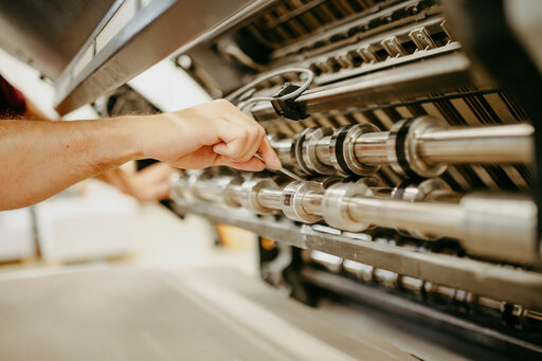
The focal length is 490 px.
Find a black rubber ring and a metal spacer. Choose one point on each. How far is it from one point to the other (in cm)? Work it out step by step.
Black rubber ring: at (401, 148), depth ≈ 59.9 cm
Metal spacer: at (410, 145), depth ≈ 59.2 cm
Difference in the image plane ≈ 0.9 cm
Depth difference = 59.9 - 59.2 = 0.7 cm
Distance = sqrt(difference in the image plane^2 + depth difference^2) = sqrt(0.9^2 + 0.7^2) = 1.1 cm
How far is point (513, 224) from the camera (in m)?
0.463
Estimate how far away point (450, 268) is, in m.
0.556
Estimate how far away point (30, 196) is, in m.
0.842
